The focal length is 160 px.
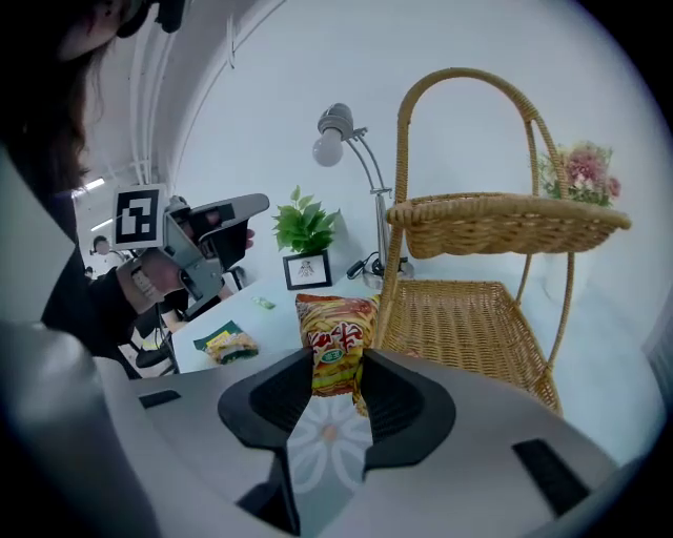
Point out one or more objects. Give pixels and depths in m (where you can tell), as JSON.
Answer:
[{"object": "orange-red crinkled snack packet", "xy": [337, 338], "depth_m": 0.094}, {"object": "arched handle", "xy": [403, 137], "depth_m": 0.104}, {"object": "flat green packet", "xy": [229, 343]}]

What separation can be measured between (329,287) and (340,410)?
0.34 metres

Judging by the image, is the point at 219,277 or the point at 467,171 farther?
the point at 467,171

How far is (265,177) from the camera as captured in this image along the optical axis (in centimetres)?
64.7

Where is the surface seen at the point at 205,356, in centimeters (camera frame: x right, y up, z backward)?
(-30.8, -20.0, -27.7)

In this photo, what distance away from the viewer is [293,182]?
58.2 cm

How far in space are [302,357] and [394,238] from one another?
0.11 meters

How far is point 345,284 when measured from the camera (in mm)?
475

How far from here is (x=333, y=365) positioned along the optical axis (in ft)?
0.31

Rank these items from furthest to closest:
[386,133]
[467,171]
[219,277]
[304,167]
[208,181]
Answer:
[208,181]
[304,167]
[386,133]
[467,171]
[219,277]

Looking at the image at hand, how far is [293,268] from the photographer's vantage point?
19.61 inches

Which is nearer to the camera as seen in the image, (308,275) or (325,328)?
(325,328)

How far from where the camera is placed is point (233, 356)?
26.6 cm

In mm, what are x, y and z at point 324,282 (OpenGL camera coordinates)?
(-42, -35, -479)

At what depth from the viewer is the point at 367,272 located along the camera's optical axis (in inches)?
18.03

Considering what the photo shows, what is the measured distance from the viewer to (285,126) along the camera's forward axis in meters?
0.48

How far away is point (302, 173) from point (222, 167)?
2.459ft

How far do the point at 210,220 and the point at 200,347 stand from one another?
32.3 centimetres
